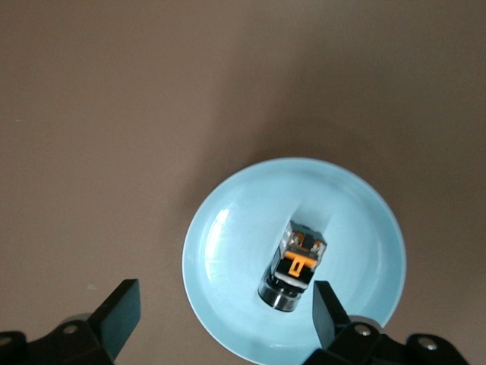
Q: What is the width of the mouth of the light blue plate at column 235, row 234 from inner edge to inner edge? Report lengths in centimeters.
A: 18
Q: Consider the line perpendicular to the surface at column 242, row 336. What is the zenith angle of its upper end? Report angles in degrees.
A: 32
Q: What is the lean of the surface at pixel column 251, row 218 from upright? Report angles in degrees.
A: 90
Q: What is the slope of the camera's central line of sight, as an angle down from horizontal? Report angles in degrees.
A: 83
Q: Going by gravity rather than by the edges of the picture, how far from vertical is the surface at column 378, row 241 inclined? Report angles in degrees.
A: 66
